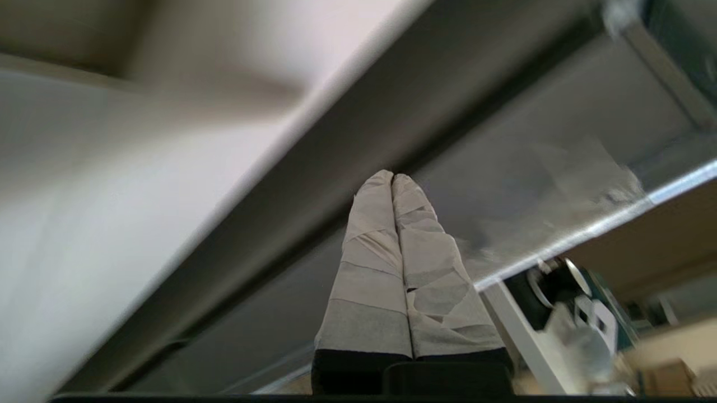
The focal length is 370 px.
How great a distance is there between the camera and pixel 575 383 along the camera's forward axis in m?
0.636

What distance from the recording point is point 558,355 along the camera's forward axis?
645 mm
